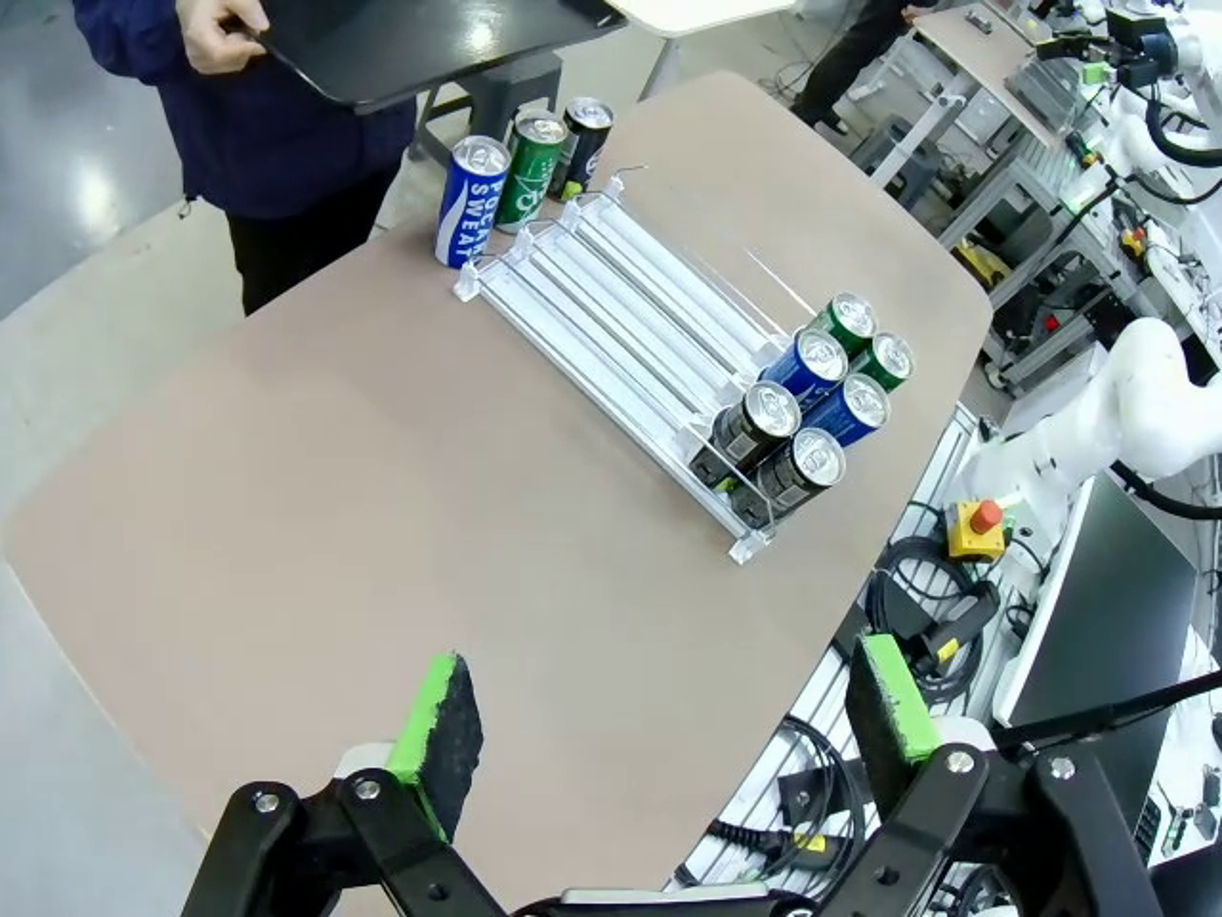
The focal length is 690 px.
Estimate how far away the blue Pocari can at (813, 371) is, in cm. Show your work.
Real size ≈ 4.9 cm
Edge pixels: (787, 349), (831, 386)
Size in the image = sqrt((831 - 787)^2 + (386 - 349)^2) = 57 px
Distance from the camera = focal length * real size / size in the image = 690 * 4.9 / 57 = 59.3 cm
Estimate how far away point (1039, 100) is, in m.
1.686
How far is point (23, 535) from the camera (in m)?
0.421
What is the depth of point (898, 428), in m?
0.775
